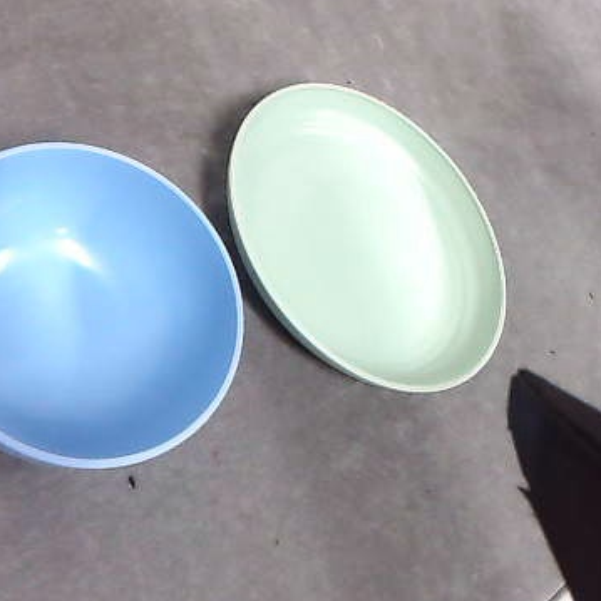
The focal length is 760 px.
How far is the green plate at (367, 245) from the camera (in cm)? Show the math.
True size: about 19.6 cm
Opposite edges: (270, 96), (461, 382)
Size in the image = sqrt((461 - 270)^2 + (382 - 96)^2) = 344 px
Depth = focal length * true size / size in the image = 760 * 19.6 / 344 = 43.3 cm
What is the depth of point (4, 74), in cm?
39.2
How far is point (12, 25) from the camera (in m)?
0.409
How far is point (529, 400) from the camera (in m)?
0.113
